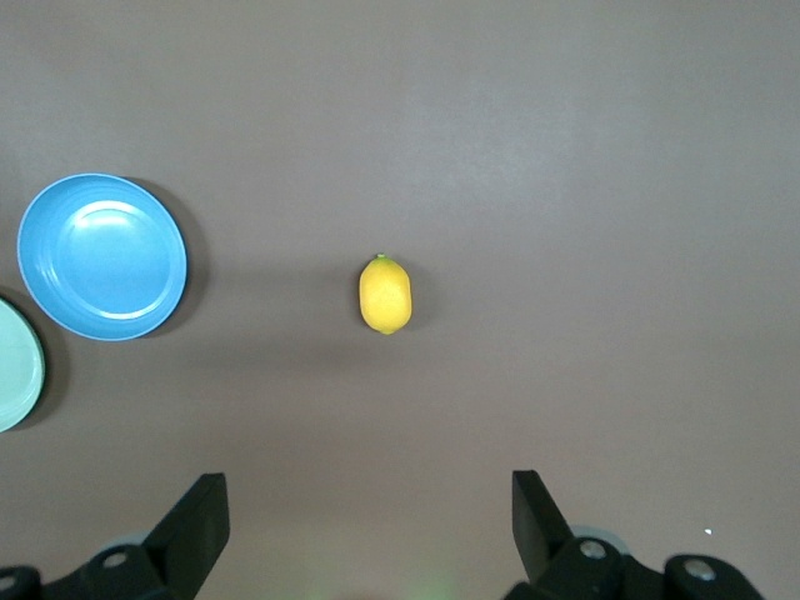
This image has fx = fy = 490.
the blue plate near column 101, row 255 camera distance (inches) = 23
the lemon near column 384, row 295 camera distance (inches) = 21
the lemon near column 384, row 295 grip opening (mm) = 62
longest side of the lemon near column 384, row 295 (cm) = 9
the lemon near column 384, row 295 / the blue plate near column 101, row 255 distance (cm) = 35
